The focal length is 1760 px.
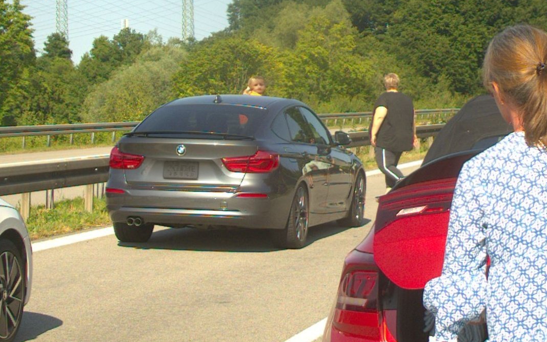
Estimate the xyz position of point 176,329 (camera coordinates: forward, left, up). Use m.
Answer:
(11.46, 0.63, -1.02)

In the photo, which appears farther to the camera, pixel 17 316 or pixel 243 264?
pixel 243 264

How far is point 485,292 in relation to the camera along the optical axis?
400 cm

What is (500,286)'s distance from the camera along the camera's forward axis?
4.03 meters

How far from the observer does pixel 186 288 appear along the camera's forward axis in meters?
13.4

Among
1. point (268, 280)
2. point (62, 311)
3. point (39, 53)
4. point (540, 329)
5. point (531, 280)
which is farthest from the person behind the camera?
point (39, 53)

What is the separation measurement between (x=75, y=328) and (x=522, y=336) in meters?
7.62

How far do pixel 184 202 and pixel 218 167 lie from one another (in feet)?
1.48

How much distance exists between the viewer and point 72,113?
64034 mm

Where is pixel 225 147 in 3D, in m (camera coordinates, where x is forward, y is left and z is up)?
(16.22, 0.44, 0.21)

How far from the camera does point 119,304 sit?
12.4 metres

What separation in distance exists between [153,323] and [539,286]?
7.77 meters

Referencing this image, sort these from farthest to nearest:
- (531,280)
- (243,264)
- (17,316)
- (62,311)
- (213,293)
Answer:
1. (243,264)
2. (213,293)
3. (62,311)
4. (17,316)
5. (531,280)

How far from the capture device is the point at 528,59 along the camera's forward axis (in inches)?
160

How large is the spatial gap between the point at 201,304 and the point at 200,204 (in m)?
3.51

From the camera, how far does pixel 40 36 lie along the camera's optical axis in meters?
73.6

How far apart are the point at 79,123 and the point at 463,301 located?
5256 centimetres

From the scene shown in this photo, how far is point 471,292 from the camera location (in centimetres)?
399

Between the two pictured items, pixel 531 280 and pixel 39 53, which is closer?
pixel 531 280

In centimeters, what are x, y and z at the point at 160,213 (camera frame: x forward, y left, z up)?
(1633, 105, -39)

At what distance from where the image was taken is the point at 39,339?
10744mm

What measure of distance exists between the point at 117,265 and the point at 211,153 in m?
1.67

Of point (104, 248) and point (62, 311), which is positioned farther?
point (104, 248)
